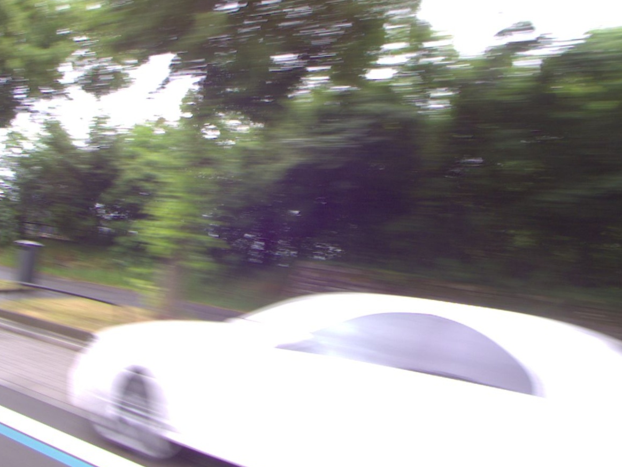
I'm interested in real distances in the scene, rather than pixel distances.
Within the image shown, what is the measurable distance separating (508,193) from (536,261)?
2.18 m

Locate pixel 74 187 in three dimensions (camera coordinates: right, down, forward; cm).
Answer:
(-854, -163, 1834)

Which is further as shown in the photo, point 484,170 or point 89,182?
point 89,182

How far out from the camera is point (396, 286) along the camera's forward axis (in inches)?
491

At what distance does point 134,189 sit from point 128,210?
1708 mm

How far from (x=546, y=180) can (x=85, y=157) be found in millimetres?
13825

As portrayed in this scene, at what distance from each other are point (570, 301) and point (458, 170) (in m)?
3.96

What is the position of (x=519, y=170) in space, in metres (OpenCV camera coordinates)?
(3.97, -1.15, 10.83)

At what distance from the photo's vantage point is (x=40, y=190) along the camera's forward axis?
1792 cm

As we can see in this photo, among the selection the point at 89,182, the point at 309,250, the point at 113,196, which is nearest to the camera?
the point at 309,250

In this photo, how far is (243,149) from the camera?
15.2m

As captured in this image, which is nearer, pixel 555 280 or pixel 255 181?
pixel 555 280

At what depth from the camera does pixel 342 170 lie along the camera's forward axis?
14847 millimetres

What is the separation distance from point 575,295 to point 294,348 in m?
8.62

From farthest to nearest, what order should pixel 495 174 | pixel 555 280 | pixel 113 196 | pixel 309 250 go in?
pixel 113 196 → pixel 309 250 → pixel 495 174 → pixel 555 280

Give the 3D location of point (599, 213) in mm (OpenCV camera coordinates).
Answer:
(5565, -341, 11050)

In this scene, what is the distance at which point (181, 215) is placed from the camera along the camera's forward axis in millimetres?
8521

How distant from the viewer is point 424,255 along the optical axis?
44.3ft

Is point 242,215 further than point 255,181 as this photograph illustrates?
Yes

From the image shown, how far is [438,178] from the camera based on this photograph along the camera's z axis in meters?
13.9

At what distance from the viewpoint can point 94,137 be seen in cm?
1713

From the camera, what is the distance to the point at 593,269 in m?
12.4

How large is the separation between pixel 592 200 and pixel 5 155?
19657mm
